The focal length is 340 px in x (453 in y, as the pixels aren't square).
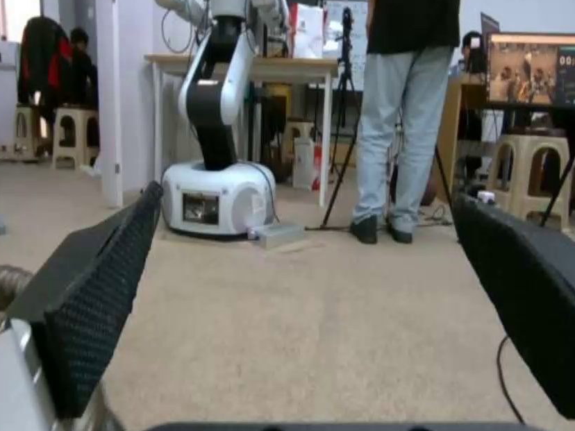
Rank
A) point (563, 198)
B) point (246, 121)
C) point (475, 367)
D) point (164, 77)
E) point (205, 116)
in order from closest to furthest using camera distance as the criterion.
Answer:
point (475, 367), point (205, 116), point (563, 198), point (164, 77), point (246, 121)

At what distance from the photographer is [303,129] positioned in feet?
10.05

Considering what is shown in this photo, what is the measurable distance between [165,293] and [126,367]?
311 mm

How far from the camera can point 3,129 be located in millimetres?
3559

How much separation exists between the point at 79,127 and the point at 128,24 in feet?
3.50

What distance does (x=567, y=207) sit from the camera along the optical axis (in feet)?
5.95

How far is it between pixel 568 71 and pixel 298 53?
1.48m

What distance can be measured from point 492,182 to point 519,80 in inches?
17.82

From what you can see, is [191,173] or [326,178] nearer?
[191,173]

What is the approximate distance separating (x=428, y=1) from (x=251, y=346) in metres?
1.21

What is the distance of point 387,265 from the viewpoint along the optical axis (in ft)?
4.31

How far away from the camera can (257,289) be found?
1084 millimetres

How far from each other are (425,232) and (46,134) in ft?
13.03

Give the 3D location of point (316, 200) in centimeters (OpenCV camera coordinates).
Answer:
(19.4, -7.7, 228.3)

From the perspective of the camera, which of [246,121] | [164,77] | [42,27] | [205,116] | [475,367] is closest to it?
[475,367]

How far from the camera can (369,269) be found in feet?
4.18

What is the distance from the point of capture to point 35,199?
1.97m

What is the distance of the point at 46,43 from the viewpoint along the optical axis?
324.3 centimetres

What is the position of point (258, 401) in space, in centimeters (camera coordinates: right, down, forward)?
(-5.6, 27.0, 65.7)

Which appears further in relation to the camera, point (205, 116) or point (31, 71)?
point (31, 71)

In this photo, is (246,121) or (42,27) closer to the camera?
(246,121)

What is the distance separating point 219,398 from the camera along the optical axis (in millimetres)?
660

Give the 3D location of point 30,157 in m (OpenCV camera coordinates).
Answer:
(-2.658, -0.452, 3.419)
